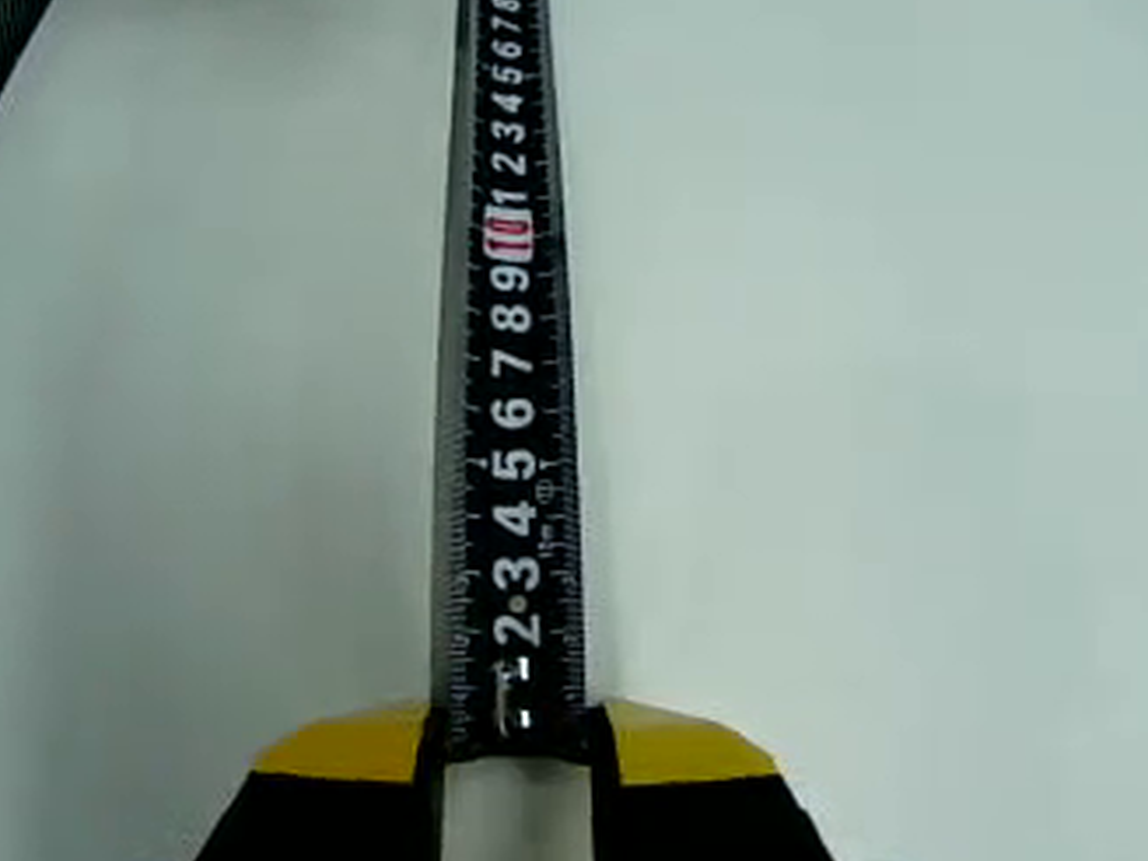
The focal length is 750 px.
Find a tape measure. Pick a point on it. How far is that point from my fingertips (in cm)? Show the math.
Where the fingertips would meet: pixel (516, 700), depth ≈ 12.5 cm
Tape measure: pixel (509, 670), depth ≈ 11.4 cm
Ahead = object depth - fingertip depth = 11.4 - 12.5 = -1.1 cm
Right of the fingertips ≈ -0.2 cm
Down from the fingertips ≈ -1.1 cm
Straight-line distance = √(ahead² + right² + down²) = √((-1.1)² + (-0.2)² + (-1.1)²) = 1.6 cm
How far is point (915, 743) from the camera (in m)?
0.12
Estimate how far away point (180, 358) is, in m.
0.16
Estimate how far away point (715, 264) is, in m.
0.16
